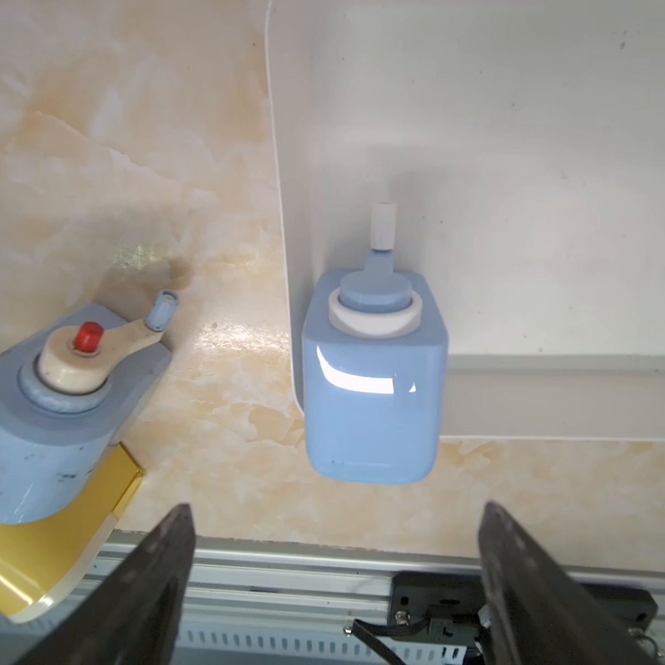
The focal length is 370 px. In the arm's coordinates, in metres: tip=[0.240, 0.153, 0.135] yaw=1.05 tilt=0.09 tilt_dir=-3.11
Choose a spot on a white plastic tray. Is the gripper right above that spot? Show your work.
White plastic tray: at (623, 162)
Where the gripper would land: (346, 419)
Offset right in the image ≈ 0.124 m
Offset up in the image ≈ 0.081 m
Image right, in the arm's axes = (cos(yaw), sin(yaw)) = (cos(1.05), sin(1.05)) = (0.498, 0.867)
Image up, in the arm's axes = (-sin(yaw), cos(yaw)) = (-0.867, 0.498)
Move = offset right × image right + offset up × image up = 0.124 × (0.498, 0.867) + 0.081 × (-0.867, 0.498) = (-0.008, 0.148) m
Goal = tip + move = (0.240, 0.153) + (-0.008, 0.148) = (0.232, 0.301) m
Length of the move = √((-0.008)² + 0.148²) = 0.148 m
Lined up (within 0.02 m)? 0.148 ≥ 0.02, so no
